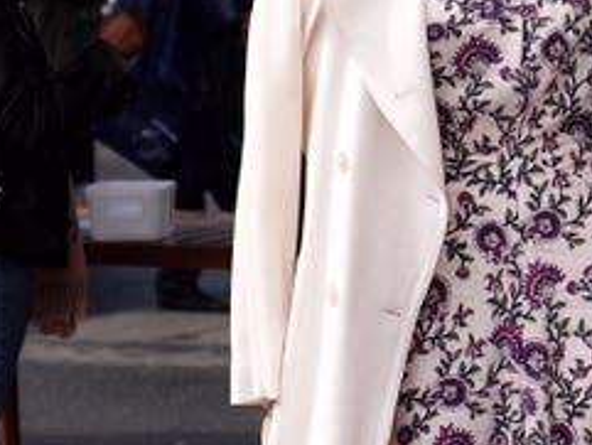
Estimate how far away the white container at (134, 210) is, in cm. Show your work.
Opposite edges: (83, 212), (174, 212)
True size ≈ 22.9 cm
Size in the image = 174 − 83 = 91 px
Focal length ≈ 2650 px
Distance from the camera = focal length × true size / size in the image = 2650 × 22.9 / 91 = 666.9 cm
